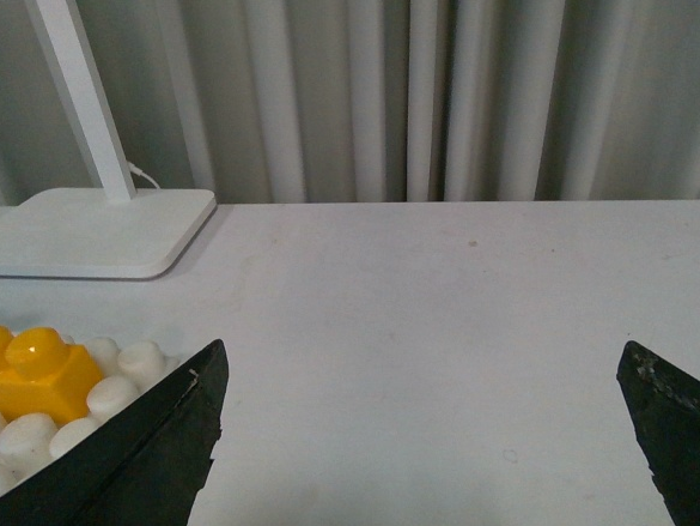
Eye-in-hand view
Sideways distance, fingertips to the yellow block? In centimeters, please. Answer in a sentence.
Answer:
The left/right displacement of the yellow block relative to the tool tip is 18.7 centimetres left.
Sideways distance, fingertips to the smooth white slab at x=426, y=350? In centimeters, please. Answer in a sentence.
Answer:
The left/right displacement of the smooth white slab at x=426, y=350 relative to the tool tip is 2.8 centimetres right.
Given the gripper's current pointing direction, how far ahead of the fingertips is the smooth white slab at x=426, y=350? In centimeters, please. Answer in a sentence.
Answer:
Looking down the gripper's axis, the fingertips are behind the smooth white slab at x=426, y=350 by 18.1 centimetres.
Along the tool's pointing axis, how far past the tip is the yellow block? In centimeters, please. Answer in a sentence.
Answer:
The approach-axis offset between the TCP and the yellow block is 10.8 centimetres.
